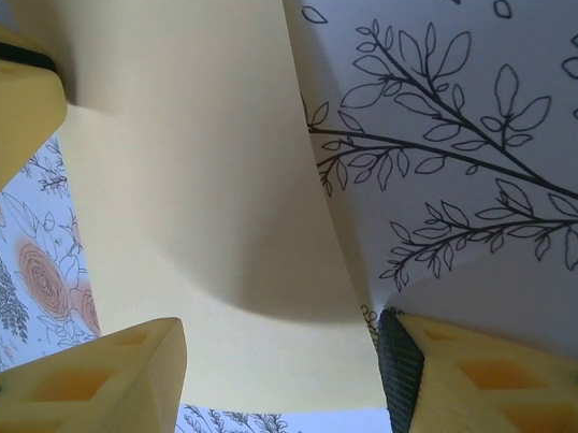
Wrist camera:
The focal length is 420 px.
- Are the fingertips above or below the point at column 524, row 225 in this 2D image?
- below
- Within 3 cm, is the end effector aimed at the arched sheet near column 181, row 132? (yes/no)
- no
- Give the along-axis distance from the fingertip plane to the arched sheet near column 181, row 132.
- roughly 3.4 cm
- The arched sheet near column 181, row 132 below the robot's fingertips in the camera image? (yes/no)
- no
